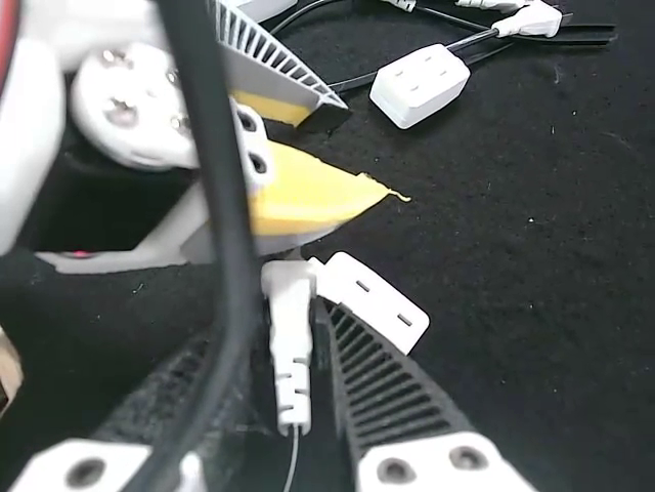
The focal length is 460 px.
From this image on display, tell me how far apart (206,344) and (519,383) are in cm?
14.9

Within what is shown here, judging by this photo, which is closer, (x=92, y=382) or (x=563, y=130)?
(x=92, y=382)

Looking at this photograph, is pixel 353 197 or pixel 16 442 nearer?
pixel 353 197

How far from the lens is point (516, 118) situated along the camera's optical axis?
0.253 m

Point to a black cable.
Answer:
[220,205]

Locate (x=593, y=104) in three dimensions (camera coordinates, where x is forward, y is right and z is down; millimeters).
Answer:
(263, 153, -76)

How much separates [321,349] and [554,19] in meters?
0.265

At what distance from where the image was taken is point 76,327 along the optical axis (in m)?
0.188

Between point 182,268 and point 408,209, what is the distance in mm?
108

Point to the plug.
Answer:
[289,363]

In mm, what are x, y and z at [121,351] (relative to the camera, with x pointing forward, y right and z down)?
(186, -80, 44)

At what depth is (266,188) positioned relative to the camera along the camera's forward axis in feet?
0.307

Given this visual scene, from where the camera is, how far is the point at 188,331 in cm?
19.1

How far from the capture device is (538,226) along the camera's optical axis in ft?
0.754

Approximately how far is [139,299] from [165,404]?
118 mm

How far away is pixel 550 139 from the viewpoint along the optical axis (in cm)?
25.0

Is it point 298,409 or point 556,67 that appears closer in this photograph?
point 298,409

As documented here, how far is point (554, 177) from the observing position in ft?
0.792

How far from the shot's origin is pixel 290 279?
0.120m
